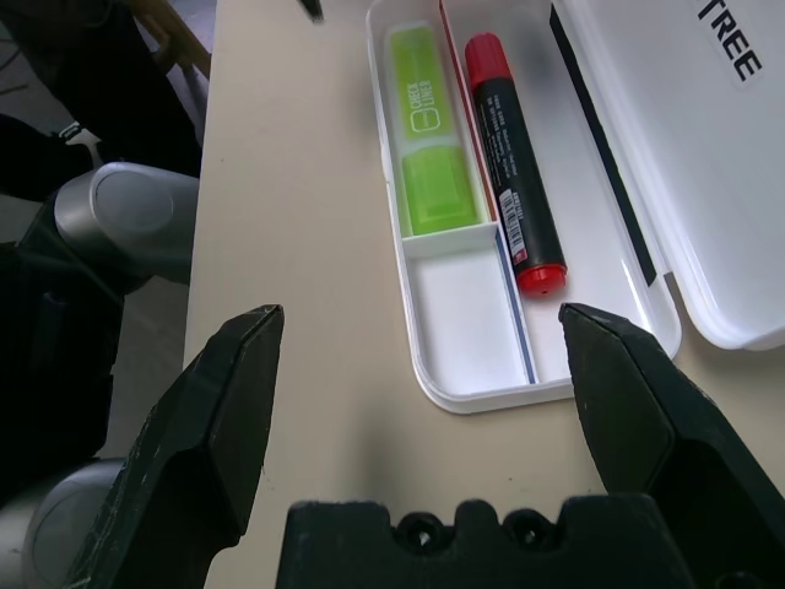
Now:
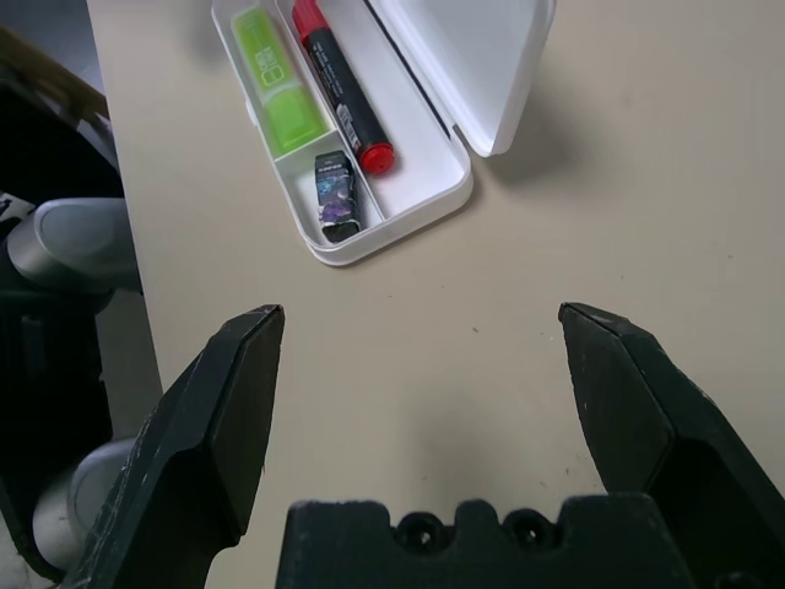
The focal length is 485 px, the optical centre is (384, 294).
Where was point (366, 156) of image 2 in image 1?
[530, 275]
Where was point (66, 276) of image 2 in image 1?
[107, 253]
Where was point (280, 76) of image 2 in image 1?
[434, 125]
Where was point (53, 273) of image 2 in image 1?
[94, 244]
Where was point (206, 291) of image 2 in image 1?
hidden
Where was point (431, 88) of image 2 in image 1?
[639, 206]
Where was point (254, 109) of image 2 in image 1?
[391, 158]
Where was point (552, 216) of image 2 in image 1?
[776, 446]
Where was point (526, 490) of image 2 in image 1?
out of view
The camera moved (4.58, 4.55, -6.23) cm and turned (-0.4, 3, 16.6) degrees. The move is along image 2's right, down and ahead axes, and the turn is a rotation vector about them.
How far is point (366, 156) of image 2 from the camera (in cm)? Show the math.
Match in image 1: (530, 275)
Lens distortion: small
With the camera's turn undone = (530, 275) rotated by (0.4, -3, -16.6) degrees = (491, 235)
Parallax in x = 491 − 366 = 125 px
Pixels from centre = 491 − 384 = 107 px
Depth = (focal length × move right − pixels from centre × move ahead) ÷ parallax = (485 × 4.58 − 107 × (-6.23)) ÷ 125 = (2221.3 − (-666.61)) ÷ 125 = 2887.91 ÷ 125 = 23.1 cm
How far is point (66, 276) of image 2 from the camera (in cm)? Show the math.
Match in image 1: (107, 253)
Lens distortion: small
With the camera's turn undone = (107, 253) rotated by (0.4, -3, -16.6) degrees = (72, 335)
Parallax in y = 335 − 276 = 59 px
Pixels from centre = 335 − 294 = 41 px
Depth = (focal length × move down − pixels from centre × move ahead) ÷ parallax = (485 × 4.55 − 41 × (-6.23)) ÷ 59 = (2206.75 − (-255.43)) ÷ 59 = 2462.18 ÷ 59 = 41.7 cm
